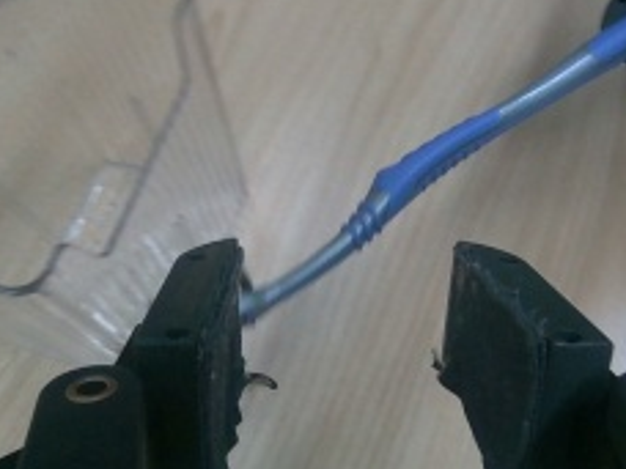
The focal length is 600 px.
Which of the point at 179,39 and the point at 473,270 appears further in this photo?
the point at 179,39

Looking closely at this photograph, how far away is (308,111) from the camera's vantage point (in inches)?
11.49

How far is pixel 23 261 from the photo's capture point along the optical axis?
0.830ft

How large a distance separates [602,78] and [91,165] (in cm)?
23.9

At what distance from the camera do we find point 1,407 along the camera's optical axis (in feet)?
0.77

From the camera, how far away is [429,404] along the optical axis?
217 millimetres

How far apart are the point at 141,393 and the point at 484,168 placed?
0.22 meters

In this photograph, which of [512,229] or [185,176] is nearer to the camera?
[185,176]

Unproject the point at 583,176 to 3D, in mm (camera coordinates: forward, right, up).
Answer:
(256, 113, 24)

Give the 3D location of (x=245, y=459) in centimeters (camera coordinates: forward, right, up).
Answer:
(21.4, -2.5, -8.3)

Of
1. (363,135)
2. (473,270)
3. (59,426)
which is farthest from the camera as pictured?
(363,135)

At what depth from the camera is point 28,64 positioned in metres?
0.23

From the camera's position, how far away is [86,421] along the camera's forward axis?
64 millimetres

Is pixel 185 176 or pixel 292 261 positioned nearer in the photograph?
pixel 185 176

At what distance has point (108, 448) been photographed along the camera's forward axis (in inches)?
2.36

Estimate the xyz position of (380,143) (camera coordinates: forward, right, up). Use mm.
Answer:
(277, 30, 41)

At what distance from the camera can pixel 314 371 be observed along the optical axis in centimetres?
22.8

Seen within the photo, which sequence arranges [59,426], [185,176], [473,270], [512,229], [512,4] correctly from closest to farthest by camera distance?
1. [59,426]
2. [473,270]
3. [185,176]
4. [512,229]
5. [512,4]

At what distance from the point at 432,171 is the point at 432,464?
11.1 centimetres

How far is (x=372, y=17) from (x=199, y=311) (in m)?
0.27

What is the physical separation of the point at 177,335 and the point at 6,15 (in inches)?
7.48

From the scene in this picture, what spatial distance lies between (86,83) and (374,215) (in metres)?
0.15

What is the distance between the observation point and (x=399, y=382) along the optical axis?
0.22 metres
